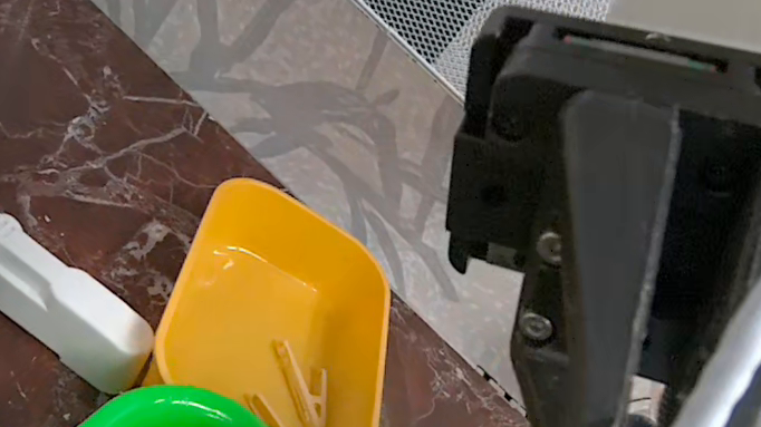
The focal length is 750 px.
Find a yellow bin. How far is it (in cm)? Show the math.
Location: (275, 328)
Edge pixels: (181, 270), (383, 378)
Size in pixels = sqrt((383 - 181)**2 + (378 - 270)**2) = 229 px
Real size ~ 18.0 cm
Distance = focal length * real size / size in pixels = 750 * 18.0 / 229 = 59.0 cm
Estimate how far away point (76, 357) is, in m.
0.48
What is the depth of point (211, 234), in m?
0.61
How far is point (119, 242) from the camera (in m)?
0.58
